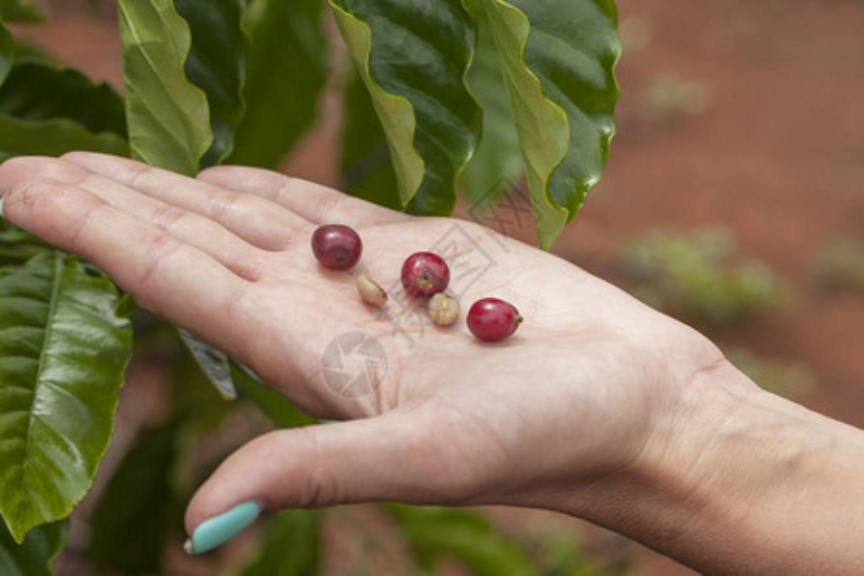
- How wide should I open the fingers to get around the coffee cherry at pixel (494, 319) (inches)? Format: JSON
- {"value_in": 0.4}
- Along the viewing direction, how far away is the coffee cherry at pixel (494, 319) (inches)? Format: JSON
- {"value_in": 16.4}
